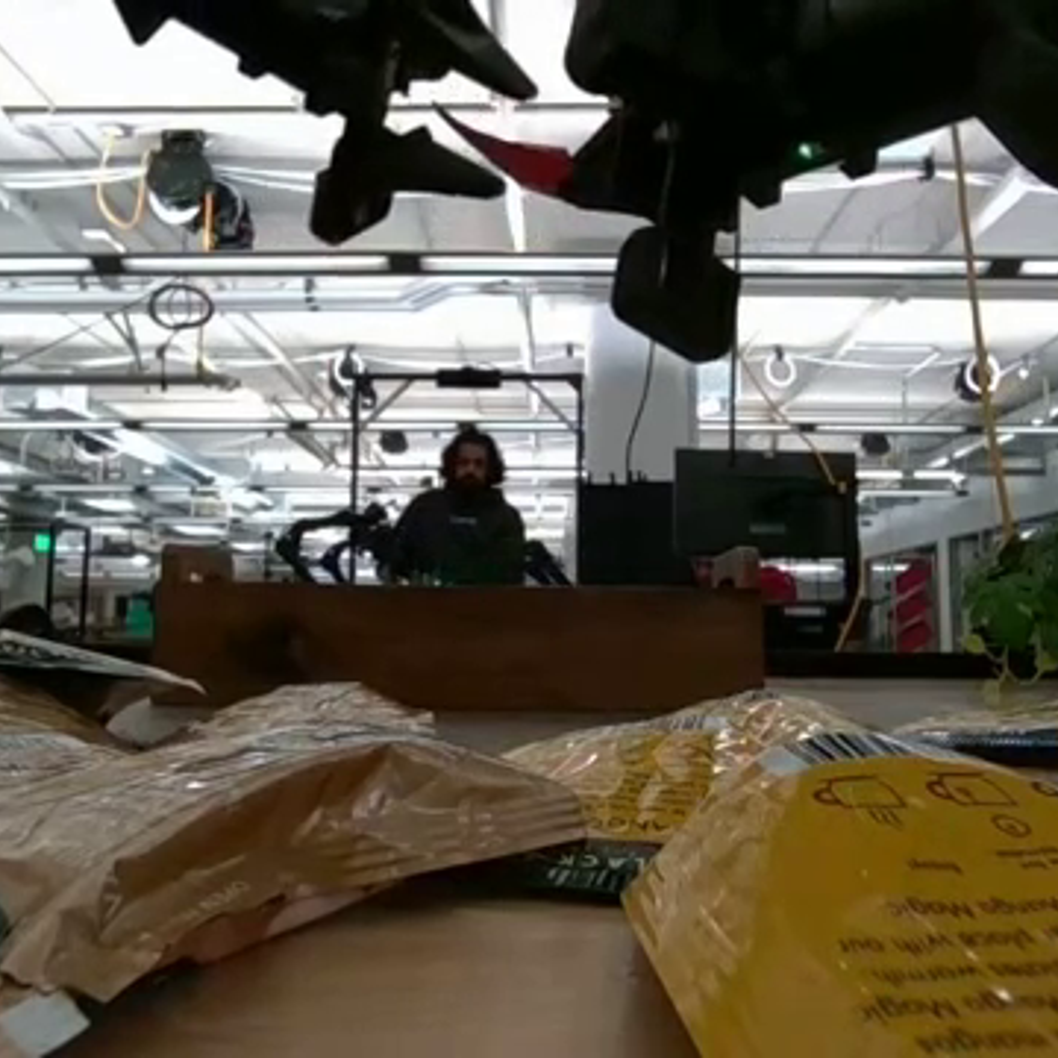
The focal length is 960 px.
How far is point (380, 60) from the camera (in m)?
0.464
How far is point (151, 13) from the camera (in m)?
0.483
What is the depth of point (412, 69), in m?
0.521
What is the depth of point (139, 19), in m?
0.479
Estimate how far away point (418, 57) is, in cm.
51.8
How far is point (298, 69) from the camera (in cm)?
46.0
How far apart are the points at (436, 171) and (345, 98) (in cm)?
6.2
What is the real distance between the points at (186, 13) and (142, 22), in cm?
2.7
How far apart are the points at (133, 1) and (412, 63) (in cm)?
13.9
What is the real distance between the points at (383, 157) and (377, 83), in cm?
3.5
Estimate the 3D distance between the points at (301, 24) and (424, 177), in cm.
8.6
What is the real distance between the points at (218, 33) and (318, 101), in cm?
6.3
